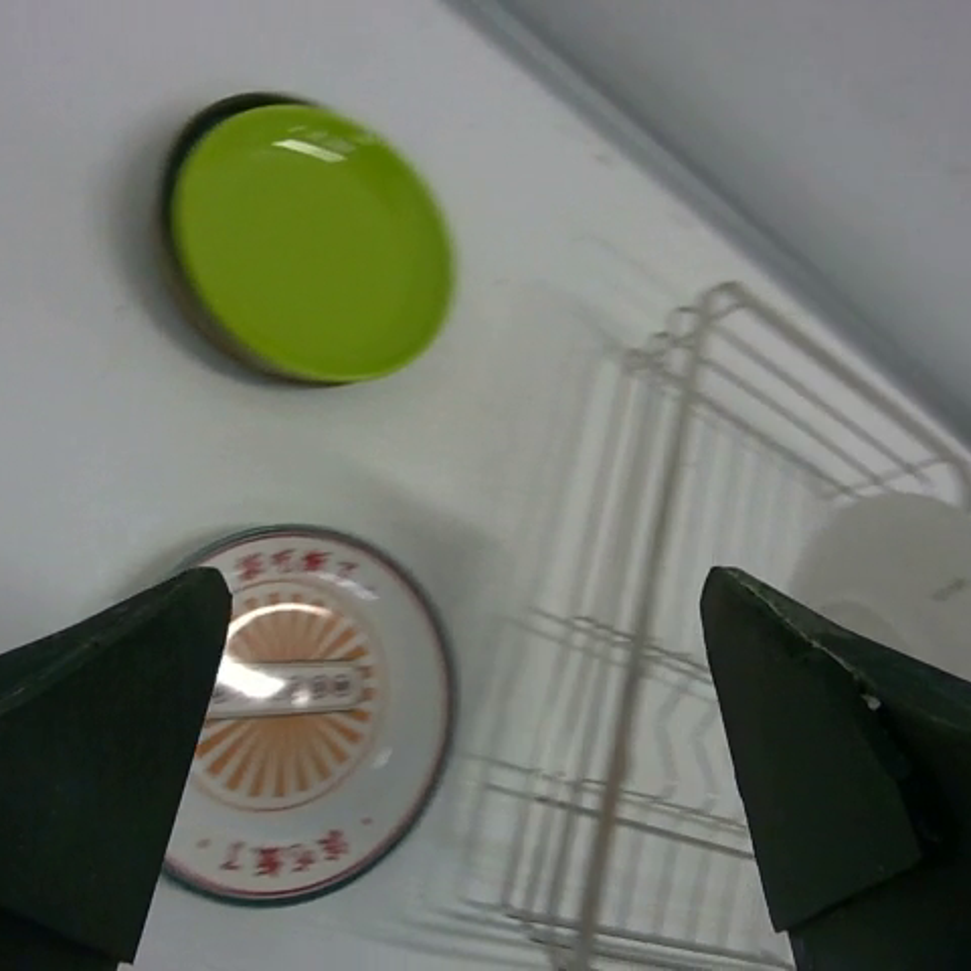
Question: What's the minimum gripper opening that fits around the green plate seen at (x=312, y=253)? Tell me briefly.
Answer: 152mm or so.

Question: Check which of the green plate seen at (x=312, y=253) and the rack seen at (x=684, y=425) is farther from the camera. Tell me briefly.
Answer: Probably the rack.

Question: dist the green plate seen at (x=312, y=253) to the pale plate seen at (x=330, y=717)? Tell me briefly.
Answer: That's roughly 244mm.

